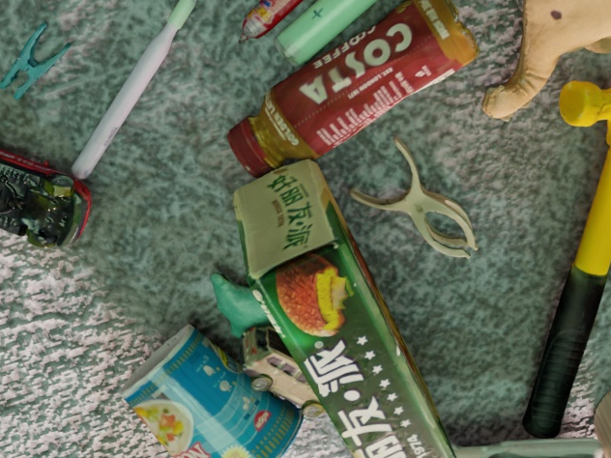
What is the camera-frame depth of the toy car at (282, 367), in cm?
65.6
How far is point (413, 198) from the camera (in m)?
0.629
